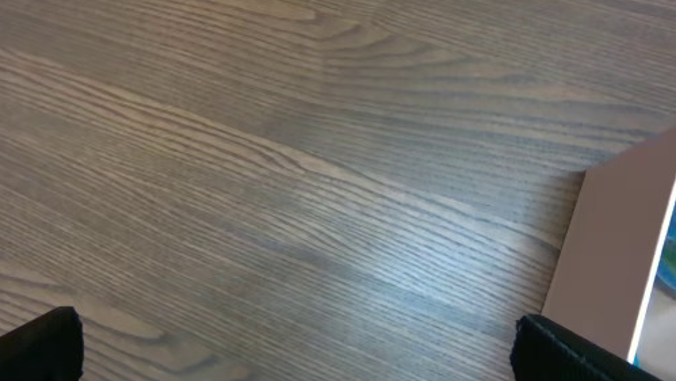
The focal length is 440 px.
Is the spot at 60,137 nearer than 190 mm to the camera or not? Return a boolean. False
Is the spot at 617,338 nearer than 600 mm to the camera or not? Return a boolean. True
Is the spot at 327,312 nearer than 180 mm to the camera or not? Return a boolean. False
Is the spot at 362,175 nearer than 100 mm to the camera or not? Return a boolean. False
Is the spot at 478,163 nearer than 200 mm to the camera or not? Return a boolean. False
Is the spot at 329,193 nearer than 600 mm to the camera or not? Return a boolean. True
